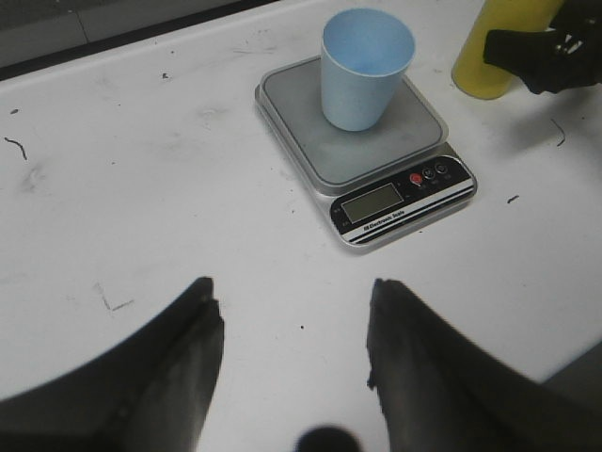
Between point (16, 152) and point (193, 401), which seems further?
point (16, 152)

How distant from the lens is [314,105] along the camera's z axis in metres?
0.43

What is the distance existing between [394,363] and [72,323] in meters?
0.33

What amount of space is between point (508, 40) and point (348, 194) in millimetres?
184

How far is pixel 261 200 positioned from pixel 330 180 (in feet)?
0.23

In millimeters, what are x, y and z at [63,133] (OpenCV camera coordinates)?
(-227, -68, 444)

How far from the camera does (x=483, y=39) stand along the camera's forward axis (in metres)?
0.46

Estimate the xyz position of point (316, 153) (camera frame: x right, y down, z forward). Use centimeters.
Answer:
(1.3, -4.5, 40.9)

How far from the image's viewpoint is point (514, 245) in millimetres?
421

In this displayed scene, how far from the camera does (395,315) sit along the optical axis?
10.2cm

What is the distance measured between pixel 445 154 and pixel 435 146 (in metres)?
0.02

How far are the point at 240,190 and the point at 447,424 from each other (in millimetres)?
363

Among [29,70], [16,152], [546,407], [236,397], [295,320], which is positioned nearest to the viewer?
[546,407]

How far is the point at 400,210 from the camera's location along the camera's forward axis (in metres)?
0.41

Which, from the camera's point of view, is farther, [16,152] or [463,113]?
[463,113]

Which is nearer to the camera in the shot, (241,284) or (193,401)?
(193,401)

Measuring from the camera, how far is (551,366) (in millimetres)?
368

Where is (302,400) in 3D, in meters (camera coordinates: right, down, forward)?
(0.001, 0.144, 0.342)

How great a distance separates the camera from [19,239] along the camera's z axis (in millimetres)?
387

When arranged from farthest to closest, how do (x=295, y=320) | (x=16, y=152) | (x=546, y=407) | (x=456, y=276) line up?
(x=16, y=152) → (x=456, y=276) → (x=295, y=320) → (x=546, y=407)

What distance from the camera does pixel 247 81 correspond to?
49.5 cm

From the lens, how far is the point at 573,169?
0.47 meters

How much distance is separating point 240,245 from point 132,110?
18.5 centimetres
